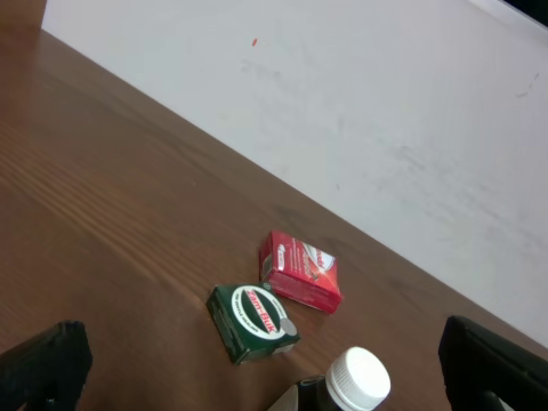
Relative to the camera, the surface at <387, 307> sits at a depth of 0.486 m.
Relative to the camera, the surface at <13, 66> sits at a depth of 0.486 m.
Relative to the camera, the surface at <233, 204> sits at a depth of 0.492 m.
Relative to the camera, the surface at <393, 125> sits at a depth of 0.565 m.
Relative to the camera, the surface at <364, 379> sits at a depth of 0.196 m.
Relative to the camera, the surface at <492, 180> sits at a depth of 0.565 m.
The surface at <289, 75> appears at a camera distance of 0.571 m.
